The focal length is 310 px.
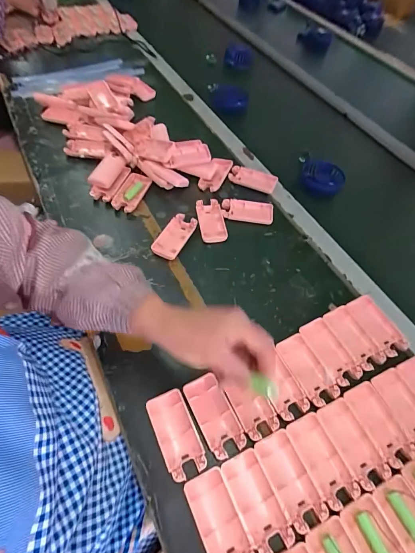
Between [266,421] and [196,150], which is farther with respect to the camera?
[196,150]

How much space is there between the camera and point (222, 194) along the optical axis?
0.615 metres

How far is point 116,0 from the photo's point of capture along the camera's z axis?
4.102 feet

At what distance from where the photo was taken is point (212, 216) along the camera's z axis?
1.904ft

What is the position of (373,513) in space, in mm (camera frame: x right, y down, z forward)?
(181, 257, 337)

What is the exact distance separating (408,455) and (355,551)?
0.124 meters

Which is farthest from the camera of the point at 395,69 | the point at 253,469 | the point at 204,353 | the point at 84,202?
the point at 395,69

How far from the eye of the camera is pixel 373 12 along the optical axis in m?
1.348

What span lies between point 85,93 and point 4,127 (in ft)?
1.931

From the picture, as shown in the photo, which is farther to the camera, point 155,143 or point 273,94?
point 273,94

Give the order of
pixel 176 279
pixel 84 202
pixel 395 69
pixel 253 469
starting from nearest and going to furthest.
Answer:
pixel 253 469
pixel 176 279
pixel 84 202
pixel 395 69

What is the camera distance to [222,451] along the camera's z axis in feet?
1.190

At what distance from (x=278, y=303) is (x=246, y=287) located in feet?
0.183

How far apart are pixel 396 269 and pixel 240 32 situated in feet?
3.482

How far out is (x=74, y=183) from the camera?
60.1 cm

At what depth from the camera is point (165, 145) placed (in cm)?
60.9

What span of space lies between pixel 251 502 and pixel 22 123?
0.859 meters

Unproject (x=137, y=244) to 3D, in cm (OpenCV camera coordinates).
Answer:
(-12.1, -5.5, 53.6)

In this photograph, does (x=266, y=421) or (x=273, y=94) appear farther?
(x=273, y=94)

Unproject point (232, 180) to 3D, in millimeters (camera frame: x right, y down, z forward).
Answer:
(53, -201, 648)

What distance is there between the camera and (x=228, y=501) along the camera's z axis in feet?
1.103

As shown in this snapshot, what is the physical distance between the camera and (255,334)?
298 millimetres

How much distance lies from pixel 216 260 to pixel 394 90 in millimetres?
1167
